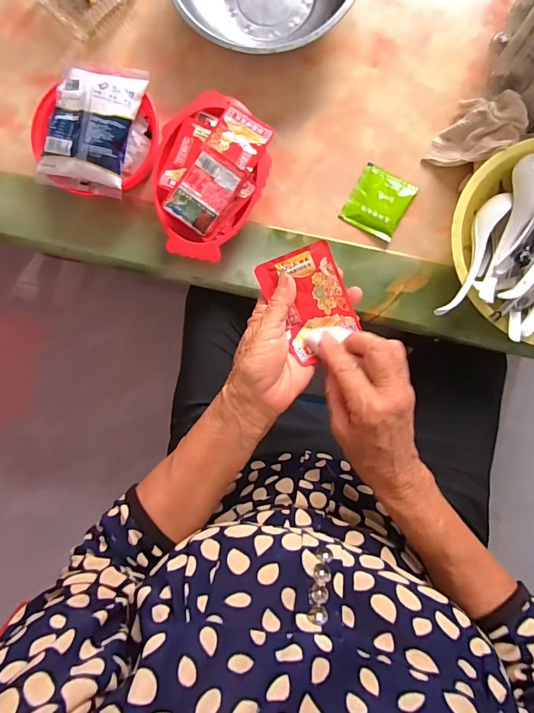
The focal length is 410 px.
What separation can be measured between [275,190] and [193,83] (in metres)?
0.200

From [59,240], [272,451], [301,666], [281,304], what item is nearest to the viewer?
[301,666]

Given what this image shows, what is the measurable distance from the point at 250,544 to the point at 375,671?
0.097 meters

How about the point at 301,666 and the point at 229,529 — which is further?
the point at 229,529

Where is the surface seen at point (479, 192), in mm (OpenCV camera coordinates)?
(272, -212, 479)

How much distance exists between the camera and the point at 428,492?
0.336 m

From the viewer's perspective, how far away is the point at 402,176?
52.8 centimetres

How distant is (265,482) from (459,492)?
0.246 metres

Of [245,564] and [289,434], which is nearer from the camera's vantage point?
[245,564]

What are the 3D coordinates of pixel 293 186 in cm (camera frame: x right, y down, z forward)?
(3.9, -24.6, 54.1)

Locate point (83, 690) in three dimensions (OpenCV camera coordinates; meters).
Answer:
(-0.089, 0.160, 0.231)

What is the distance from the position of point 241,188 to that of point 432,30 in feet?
1.201

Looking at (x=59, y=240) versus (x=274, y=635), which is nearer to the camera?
(x=274, y=635)

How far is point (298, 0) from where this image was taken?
516mm

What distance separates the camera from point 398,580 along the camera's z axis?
0.980 feet

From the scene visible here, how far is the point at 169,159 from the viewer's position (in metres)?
0.504

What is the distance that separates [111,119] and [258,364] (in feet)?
1.296

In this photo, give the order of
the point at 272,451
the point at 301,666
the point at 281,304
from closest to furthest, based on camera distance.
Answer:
1. the point at 301,666
2. the point at 281,304
3. the point at 272,451

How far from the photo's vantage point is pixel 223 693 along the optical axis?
228 millimetres

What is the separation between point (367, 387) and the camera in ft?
1.045

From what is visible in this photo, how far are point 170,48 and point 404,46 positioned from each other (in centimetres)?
34.0

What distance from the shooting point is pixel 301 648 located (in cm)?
24.4

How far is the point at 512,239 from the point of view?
0.455 m
